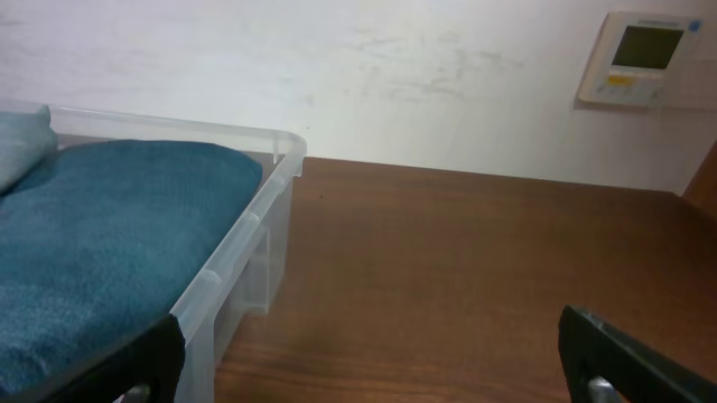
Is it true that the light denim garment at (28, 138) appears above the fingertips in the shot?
Yes.
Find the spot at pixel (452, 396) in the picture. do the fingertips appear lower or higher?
In the picture, the fingertips appear higher than the spot at pixel (452, 396).
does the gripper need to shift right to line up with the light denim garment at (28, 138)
no
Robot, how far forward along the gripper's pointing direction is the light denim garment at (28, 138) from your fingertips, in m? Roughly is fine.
0.21 m along the approach axis.
